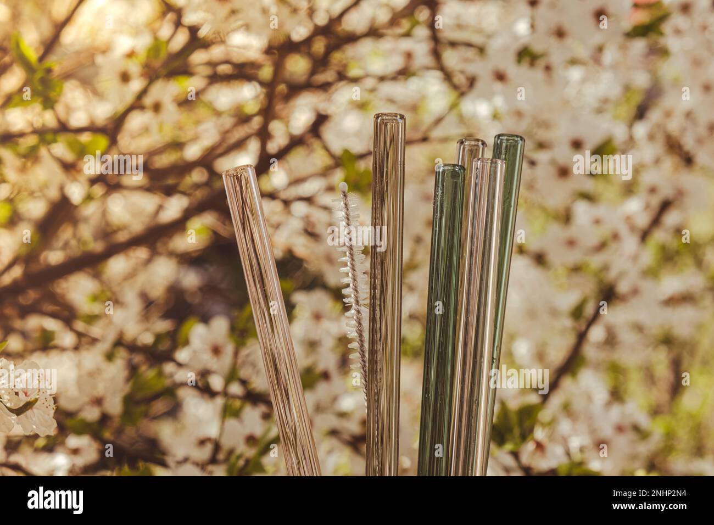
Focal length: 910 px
Give me the width of the amber glass straw at 385,292, please. (in centimetres) Answer in a sentence.
=> The amber glass straw at 385,292 measures 0.8 centimetres across.
Judging by the image, how wide do you think the cleaning brush is, in centimetres? Answer in a sentence.
=> The cleaning brush measures 0.7 centimetres across.
